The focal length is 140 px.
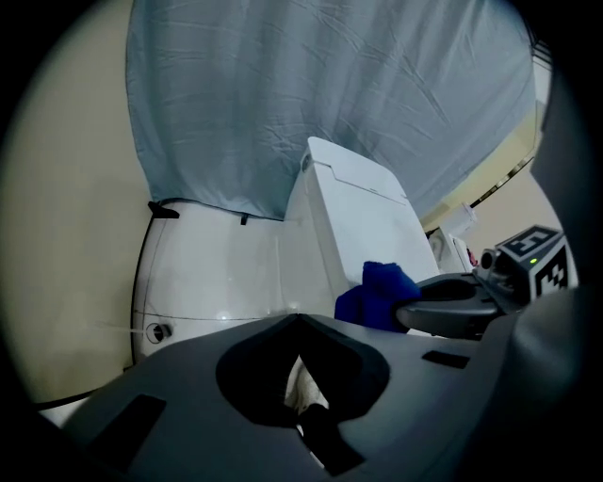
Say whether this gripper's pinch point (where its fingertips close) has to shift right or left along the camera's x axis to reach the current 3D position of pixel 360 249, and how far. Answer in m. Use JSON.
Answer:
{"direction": "right", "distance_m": 0.091}

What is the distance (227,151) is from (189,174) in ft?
0.735

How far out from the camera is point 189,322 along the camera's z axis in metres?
0.413

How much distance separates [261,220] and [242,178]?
252 millimetres

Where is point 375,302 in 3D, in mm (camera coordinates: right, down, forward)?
(77, 68, 133)

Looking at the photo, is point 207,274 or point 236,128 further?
point 207,274

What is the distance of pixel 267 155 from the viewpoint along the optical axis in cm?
49.1

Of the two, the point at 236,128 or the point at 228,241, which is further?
the point at 228,241

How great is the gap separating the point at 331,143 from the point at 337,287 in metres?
0.408

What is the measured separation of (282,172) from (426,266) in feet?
1.966

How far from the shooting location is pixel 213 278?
1.741 feet

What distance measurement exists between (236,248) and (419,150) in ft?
3.283

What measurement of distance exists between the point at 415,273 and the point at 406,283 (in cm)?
21.5

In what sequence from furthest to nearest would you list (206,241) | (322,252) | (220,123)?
(206,241)
(220,123)
(322,252)

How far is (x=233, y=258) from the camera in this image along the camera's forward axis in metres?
0.603

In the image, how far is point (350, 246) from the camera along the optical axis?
0.739ft

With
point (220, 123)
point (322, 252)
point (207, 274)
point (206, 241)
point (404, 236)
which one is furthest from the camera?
point (206, 241)

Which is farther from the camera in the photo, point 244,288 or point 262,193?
point 262,193

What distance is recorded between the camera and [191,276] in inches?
19.59

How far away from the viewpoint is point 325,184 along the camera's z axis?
0.277 m

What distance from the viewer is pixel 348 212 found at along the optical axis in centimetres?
26.3

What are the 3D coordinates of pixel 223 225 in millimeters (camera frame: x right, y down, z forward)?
(-392, -67, 660)

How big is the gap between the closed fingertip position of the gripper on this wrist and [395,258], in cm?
23.8

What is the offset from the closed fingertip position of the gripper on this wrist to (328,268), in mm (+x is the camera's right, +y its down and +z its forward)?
(37, -2, 128)

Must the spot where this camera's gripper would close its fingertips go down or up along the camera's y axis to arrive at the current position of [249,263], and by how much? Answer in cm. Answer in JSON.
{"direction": "down", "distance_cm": 5.8}

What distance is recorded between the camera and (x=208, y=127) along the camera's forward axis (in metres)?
0.366

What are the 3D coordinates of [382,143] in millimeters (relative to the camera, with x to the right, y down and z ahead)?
(331, -396, 480)
